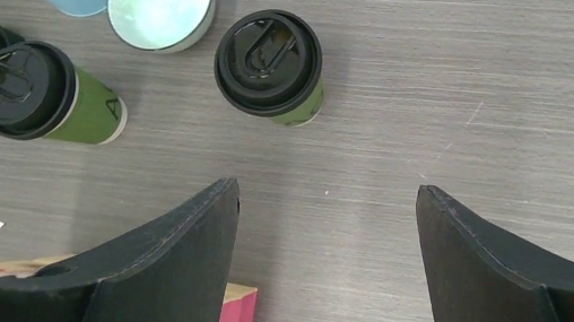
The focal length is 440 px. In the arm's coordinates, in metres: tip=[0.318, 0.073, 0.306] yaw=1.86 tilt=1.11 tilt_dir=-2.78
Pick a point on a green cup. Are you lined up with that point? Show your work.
Green cup: at (32, 95)
Going straight down, the gripper lands at: (372, 228)
Error right in the image: about -0.277 m
Error up in the image: about 0.102 m
Image right, in the arm's axes = (cos(yaw), sin(yaw)) = (cos(1.86), sin(1.86)) = (-0.285, 0.958)
Image up, in the arm's axes = (-sin(yaw), cos(yaw)) = (-0.958, -0.285)
Move = error right * image right + error up * image up = -0.277 * (-0.285, 0.958) + 0.102 * (-0.958, -0.285) = (-0.019, -0.294) m
New position = tip + move = (0.318, 0.073) + (-0.019, -0.294) = (0.299, -0.221) m
Length of the move = sqrt((-0.019)^2 + (-0.294)^2) = 0.295 m
Lined up (within 0.02 m)? 0.295 >= 0.02, so no
